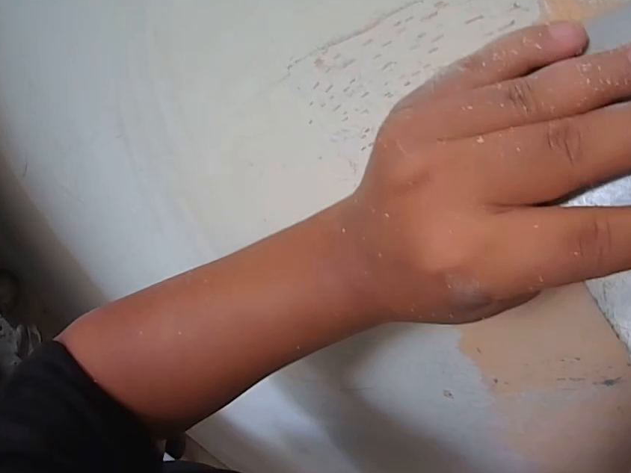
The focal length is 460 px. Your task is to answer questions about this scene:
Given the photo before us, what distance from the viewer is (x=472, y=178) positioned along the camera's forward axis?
4.82 inches

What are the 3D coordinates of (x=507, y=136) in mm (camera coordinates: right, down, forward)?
(53, -29, 119)

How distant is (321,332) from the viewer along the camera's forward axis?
20.2 centimetres

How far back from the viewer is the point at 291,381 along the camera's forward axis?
463 mm

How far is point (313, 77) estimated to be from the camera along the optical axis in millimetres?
201

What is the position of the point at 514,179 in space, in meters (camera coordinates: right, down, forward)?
(0.054, -0.016, 0.118)

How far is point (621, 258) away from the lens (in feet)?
0.339

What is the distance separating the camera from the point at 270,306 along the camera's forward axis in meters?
0.209

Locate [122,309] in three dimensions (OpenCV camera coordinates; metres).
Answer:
(-0.112, 0.039, 0.246)

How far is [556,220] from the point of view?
0.368 feet

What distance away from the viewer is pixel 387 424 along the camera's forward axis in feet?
1.360

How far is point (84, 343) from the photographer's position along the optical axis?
0.238m

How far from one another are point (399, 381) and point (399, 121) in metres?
0.250
